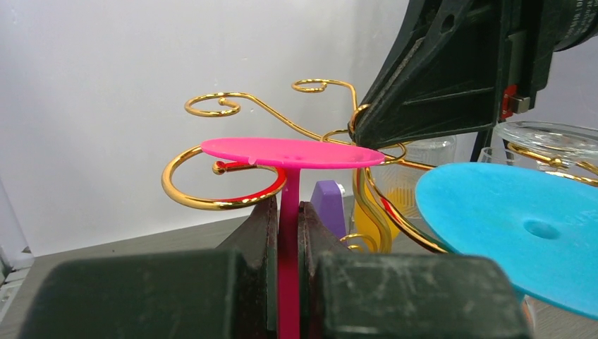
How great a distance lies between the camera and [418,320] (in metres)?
0.03

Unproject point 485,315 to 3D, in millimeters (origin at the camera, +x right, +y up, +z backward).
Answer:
(19, -15, -31)

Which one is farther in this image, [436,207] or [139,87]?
[139,87]

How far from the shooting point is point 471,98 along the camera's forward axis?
17.3cm

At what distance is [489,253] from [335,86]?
0.64m

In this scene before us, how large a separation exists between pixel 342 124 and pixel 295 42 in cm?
21.9

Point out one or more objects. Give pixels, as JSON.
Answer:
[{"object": "pink wine glass", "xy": [287, 240]}]

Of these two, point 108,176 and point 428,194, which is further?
point 108,176

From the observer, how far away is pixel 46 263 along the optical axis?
1.778 feet

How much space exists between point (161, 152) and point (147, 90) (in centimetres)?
11.8

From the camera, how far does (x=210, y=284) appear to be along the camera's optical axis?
0.03 meters

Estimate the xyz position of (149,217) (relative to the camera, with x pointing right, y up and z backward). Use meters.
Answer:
(-0.309, -0.098, -0.629)

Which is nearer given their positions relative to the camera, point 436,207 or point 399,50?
point 436,207

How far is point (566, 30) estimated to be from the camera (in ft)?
0.53

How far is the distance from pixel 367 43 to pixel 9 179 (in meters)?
0.72

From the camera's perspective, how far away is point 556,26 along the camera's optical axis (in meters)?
0.15

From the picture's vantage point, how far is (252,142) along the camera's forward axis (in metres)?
0.13

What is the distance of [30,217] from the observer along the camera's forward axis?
0.54 m
